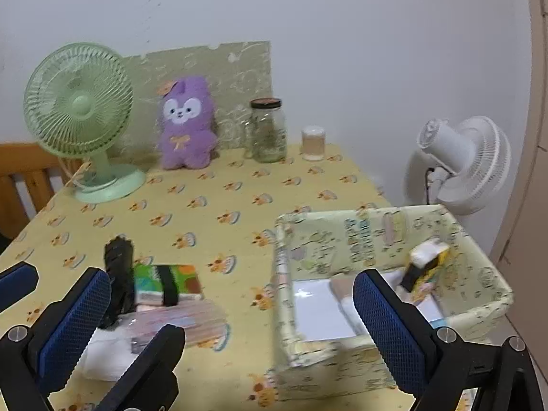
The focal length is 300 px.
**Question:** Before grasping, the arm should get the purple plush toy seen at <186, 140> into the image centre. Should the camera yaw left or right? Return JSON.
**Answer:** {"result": "left"}

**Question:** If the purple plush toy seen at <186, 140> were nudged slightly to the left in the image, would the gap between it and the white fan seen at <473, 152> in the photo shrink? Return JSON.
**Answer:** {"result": "no"}

